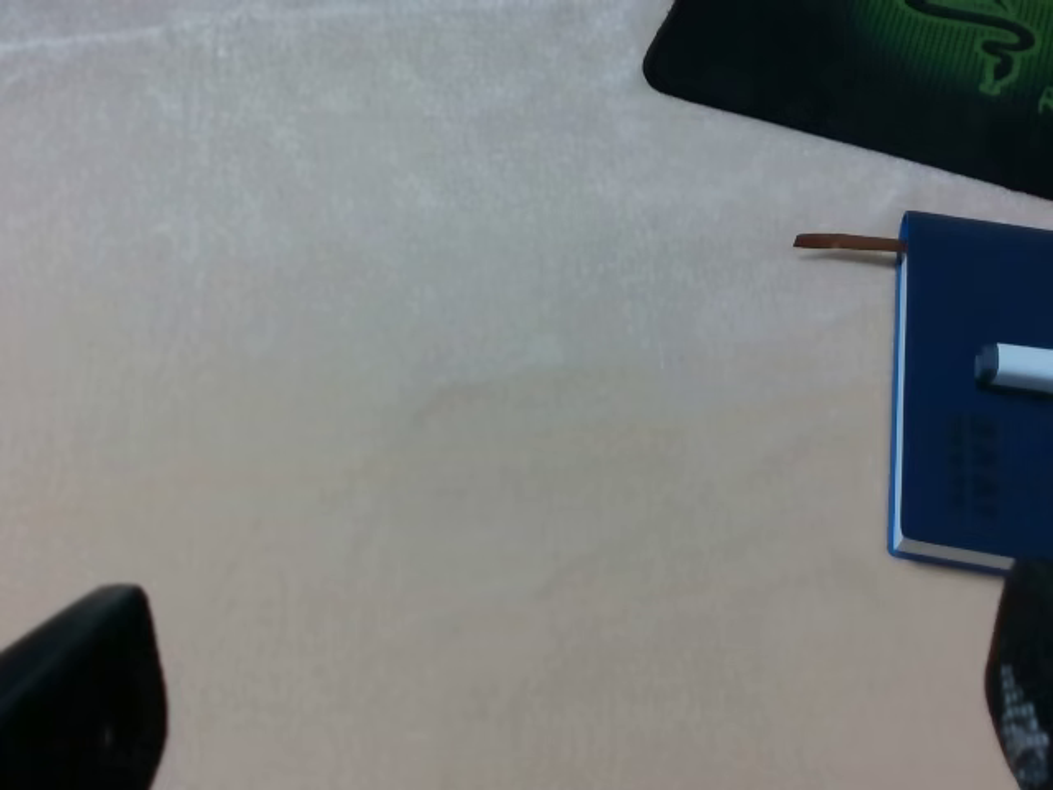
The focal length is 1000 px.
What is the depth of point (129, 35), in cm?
50.7
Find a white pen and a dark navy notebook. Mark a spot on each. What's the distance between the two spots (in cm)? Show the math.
White pen: at (1007, 366), depth ≈ 36.9 cm
Dark navy notebook: at (971, 492), depth ≈ 35.7 cm
Gap in the image plane ≈ 4.9 cm
Depth gap = 36.9 - 35.7 = 1.2 cm
Distance = √(gap in the image plane² + depth gap²) = √(4.9² + 1.2²) = 5.0 cm
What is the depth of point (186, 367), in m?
0.408
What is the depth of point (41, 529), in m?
0.374
